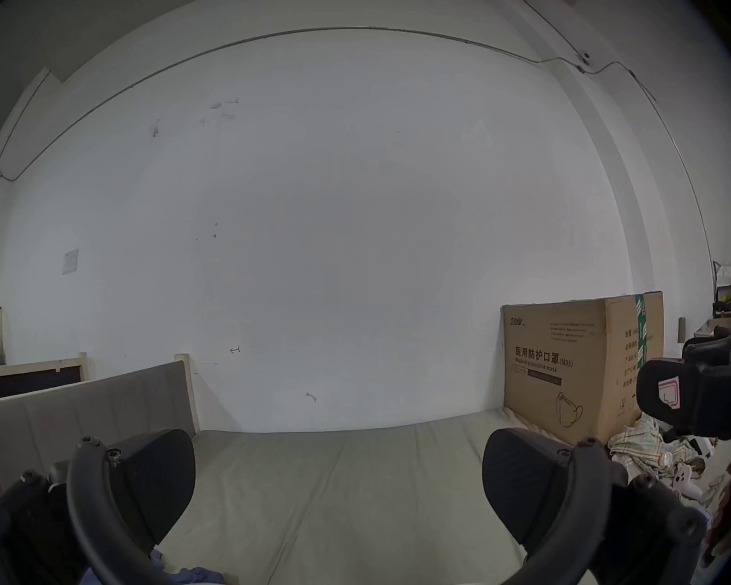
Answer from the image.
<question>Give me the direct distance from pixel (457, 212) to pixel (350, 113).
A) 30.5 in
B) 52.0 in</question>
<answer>A</answer>
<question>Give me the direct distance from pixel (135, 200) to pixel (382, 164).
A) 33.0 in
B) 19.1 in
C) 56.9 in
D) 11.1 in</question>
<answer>C</answer>
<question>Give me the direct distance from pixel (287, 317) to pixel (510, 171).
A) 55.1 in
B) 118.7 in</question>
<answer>A</answer>
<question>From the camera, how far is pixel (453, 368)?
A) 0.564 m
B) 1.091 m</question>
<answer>B</answer>
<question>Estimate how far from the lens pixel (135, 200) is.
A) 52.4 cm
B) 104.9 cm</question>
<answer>B</answer>
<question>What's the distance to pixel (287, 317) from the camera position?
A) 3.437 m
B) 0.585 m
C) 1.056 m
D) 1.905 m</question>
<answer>C</answer>
